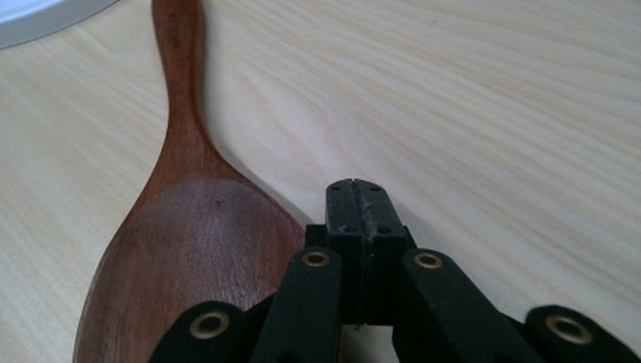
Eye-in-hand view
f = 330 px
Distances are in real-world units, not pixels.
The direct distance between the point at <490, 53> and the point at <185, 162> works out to 0.143 meters.
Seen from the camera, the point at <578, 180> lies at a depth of 0.123 meters.
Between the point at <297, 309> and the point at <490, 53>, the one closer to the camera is the point at <297, 309>.
